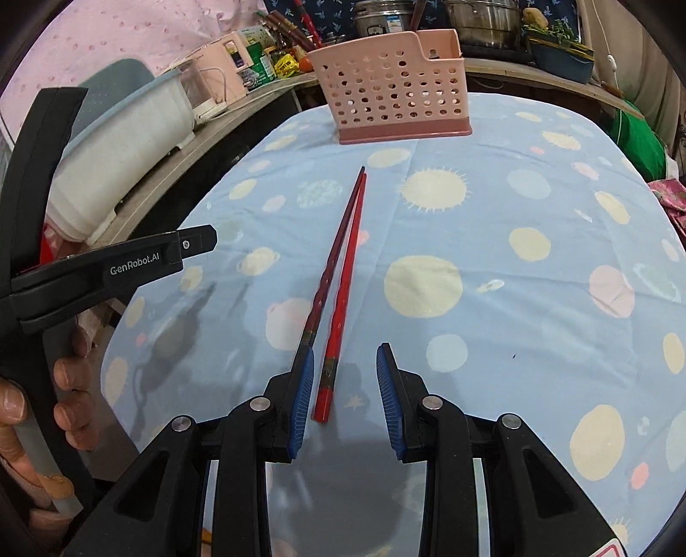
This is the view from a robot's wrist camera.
From where the picture was taken, the pink perforated plastic holder located at (392, 92) is about 254 millimeters away.
The 3D distance between the pink perforated plastic holder located at (392, 92) and the spot at pixel (276, 351) comes to 308 millimeters.
From the lens, the spot at pixel (173, 111) is about 359 millimeters away.
The actual distance between the spot at pixel (161, 296) and the spot at pixel (407, 348) is close to 274 millimeters.
